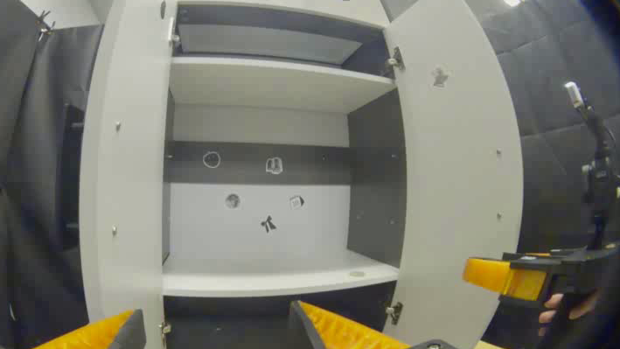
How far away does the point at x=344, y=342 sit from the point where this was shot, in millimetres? 107
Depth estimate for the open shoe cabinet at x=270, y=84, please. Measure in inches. 23.1
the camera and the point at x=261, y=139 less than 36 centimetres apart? no
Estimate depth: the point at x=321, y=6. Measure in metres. 0.534
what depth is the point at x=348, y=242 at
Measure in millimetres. 797
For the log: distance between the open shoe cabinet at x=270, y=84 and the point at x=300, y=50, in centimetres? 21.5
